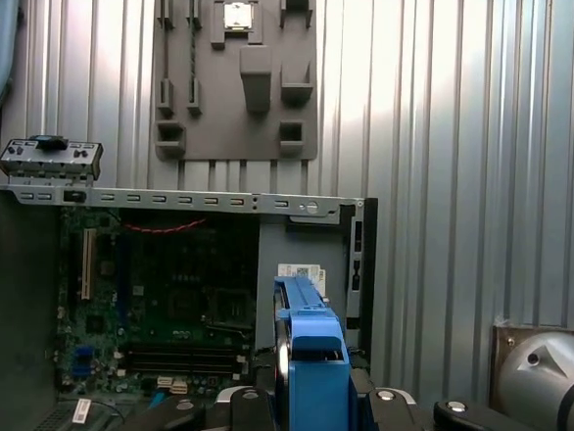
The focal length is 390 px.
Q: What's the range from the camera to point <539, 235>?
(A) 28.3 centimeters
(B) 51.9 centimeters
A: B
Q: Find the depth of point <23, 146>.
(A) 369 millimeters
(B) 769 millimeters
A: A
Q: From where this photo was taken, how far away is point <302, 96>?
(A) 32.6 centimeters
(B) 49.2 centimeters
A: B
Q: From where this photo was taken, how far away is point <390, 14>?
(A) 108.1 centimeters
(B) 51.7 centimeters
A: B
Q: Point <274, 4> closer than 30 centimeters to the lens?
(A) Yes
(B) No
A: B
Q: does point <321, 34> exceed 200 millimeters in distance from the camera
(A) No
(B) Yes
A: B
